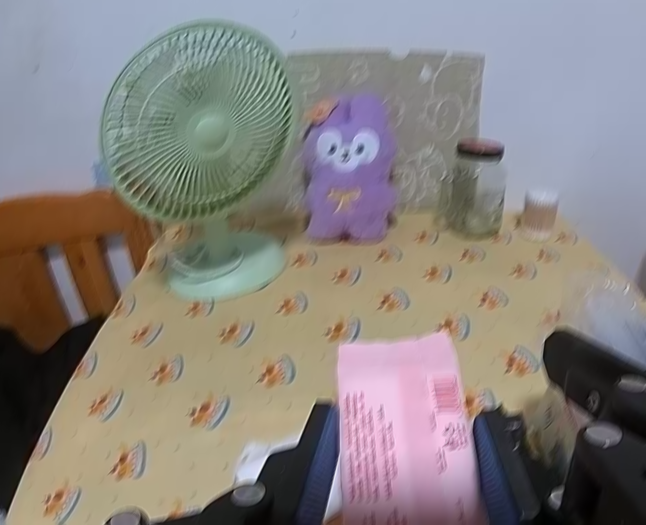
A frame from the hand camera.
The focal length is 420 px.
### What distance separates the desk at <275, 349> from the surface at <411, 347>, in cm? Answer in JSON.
{"value_cm": 31.4}

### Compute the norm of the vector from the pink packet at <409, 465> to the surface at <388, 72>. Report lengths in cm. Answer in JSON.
{"value_cm": 63.7}

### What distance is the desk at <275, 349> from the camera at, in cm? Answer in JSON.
{"value_cm": 42.6}

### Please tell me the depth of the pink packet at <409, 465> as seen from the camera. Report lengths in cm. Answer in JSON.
{"value_cm": 10.2}

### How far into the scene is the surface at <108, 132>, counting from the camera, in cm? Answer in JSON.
{"value_cm": 36.5}

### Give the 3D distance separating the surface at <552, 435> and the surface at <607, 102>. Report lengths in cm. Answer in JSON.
{"value_cm": 66.0}

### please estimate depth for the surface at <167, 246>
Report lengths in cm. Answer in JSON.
{"value_cm": 68.3}

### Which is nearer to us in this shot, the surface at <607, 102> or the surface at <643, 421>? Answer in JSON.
{"value": "surface at <643, 421>"}

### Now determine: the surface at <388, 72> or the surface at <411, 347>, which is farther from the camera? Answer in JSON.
{"value": "surface at <388, 72>"}

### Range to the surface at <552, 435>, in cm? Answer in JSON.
{"value_cm": 24.4}

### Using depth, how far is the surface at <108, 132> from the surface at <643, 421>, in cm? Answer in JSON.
{"value_cm": 44.2}

